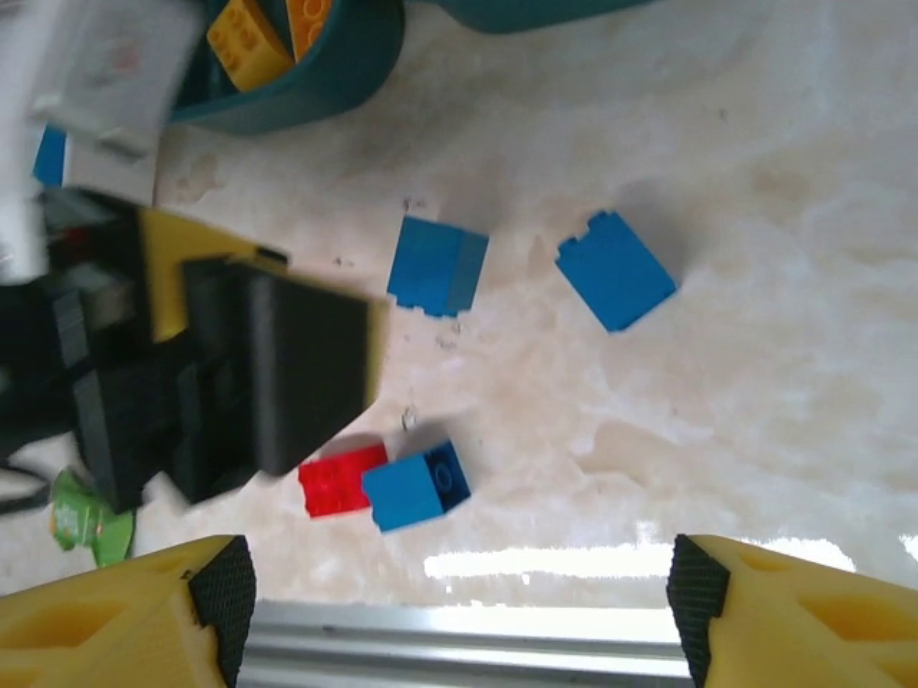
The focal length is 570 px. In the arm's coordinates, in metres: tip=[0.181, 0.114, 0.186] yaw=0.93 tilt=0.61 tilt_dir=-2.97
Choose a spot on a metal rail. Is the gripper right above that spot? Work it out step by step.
Metal rail: pixel (474, 638)
Where the gripper would land: (640, 412)
Offset right in the picture ≈ -0.085 m
Offset up in the picture ≈ -0.128 m
Picture right, in the arm's axes = (cos(yaw), sin(yaw)) = (cos(0.93), sin(0.93)) = (0.598, 0.802)
Picture up, in the arm's axes = (-sin(yaw), cos(yaw)) = (-0.802, 0.598)
Move = offset right × picture right + offset up × picture up = -0.085 × (0.598, 0.802) + (-0.128) × (-0.802, 0.598) = (0.052, -0.145) m
Target = tip + move = (0.181, 0.114) + (0.052, -0.145) = (0.233, -0.031) m
Distance to move = √(0.052² + (-0.145)²) = 0.154 m
Lined up (within 0.02 m)? 0.154 ≥ 0.02, so no
